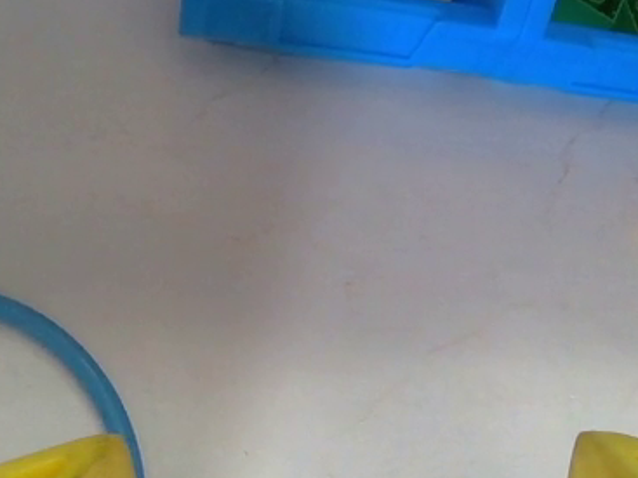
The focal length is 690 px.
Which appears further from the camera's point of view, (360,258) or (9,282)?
(360,258)

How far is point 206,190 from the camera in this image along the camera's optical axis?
0.302m

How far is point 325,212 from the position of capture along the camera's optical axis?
12.27 inches

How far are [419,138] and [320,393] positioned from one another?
5.48 inches

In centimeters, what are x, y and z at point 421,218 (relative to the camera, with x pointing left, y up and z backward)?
(-4.9, 1.0, -32.3)

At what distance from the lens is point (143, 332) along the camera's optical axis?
0.888 ft

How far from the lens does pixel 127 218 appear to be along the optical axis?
288 mm

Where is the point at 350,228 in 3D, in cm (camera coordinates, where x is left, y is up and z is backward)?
(-1.4, 0.5, -31.2)

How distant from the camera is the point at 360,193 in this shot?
32.0cm

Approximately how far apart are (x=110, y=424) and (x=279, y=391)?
0.211ft

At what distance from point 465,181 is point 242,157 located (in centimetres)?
11.1

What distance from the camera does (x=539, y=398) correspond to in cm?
30.0

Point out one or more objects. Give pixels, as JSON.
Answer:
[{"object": "thin blue ring", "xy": [44, 338]}]

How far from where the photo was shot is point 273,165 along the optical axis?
315mm

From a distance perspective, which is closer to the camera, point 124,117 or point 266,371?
point 266,371

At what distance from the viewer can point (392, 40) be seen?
31.2cm

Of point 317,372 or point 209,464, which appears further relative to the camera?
point 317,372

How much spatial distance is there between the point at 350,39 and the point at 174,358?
16.1cm
